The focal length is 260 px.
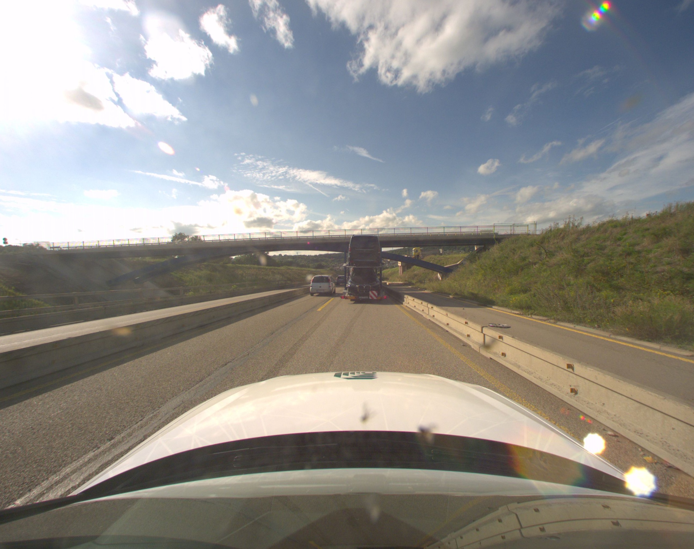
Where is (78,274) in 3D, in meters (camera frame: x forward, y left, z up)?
(44.00, 46.31, -0.24)

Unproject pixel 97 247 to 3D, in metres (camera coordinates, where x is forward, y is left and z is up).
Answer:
(41.32, 40.51, 4.06)

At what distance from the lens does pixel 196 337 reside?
21.8 feet

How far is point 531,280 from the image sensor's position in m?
14.9

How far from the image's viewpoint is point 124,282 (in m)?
45.7

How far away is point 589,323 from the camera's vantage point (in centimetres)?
705

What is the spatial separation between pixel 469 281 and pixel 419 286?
5.67 meters

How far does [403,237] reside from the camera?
39058mm

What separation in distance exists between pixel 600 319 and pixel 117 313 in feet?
63.2

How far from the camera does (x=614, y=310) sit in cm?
609

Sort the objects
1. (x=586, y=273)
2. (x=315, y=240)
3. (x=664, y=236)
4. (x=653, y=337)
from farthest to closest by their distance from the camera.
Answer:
(x=315, y=240), (x=664, y=236), (x=586, y=273), (x=653, y=337)

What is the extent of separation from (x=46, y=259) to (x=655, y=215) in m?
72.4

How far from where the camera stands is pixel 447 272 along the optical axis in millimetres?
41677

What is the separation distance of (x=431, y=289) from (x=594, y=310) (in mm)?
17473

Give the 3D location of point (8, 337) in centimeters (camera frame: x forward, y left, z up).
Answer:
(801, 1059, -195)

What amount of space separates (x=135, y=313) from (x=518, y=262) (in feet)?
77.6

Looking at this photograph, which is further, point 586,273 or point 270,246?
point 270,246

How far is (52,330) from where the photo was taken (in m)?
9.00

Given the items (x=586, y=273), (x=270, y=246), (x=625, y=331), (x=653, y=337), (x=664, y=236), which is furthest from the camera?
(x=270, y=246)

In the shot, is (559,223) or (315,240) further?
(315,240)

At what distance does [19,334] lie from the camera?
8461 mm

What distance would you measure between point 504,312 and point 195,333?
10.6 metres

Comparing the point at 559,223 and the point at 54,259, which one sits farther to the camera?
the point at 54,259
